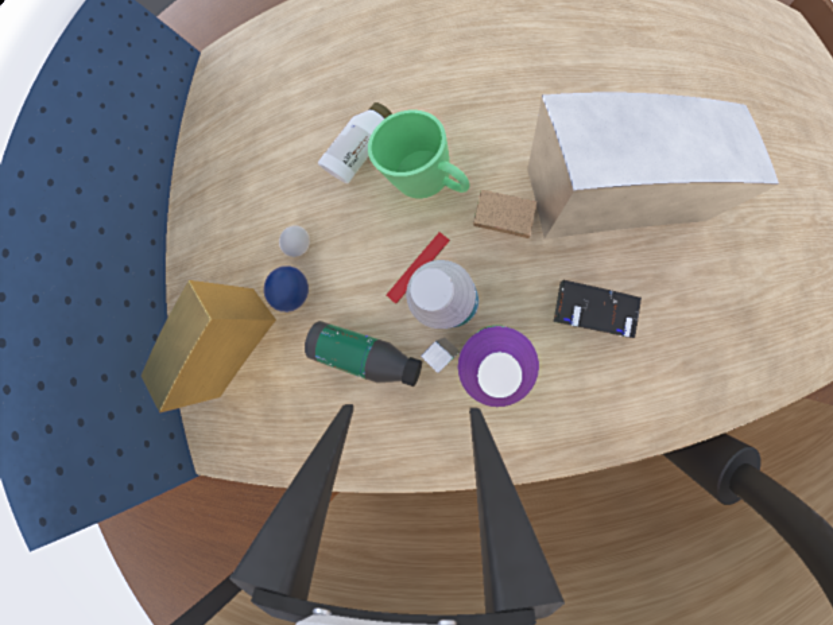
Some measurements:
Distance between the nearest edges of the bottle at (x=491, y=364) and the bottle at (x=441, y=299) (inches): 0.6in
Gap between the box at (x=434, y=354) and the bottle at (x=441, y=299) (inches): 0.5in
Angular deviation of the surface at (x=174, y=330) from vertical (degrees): 90 degrees
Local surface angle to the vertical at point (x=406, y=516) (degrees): 0 degrees
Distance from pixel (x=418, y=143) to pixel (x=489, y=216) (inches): 5.0in
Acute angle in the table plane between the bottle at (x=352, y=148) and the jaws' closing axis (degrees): 56 degrees
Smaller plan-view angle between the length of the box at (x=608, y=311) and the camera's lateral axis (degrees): 11 degrees
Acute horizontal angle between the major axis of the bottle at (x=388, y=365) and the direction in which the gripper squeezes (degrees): 14 degrees
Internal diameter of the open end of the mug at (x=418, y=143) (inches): 2.9in
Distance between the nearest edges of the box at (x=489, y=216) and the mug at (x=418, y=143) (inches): 0.7in
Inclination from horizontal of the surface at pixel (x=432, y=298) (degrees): 0 degrees
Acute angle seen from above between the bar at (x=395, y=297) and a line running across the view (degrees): 49 degrees
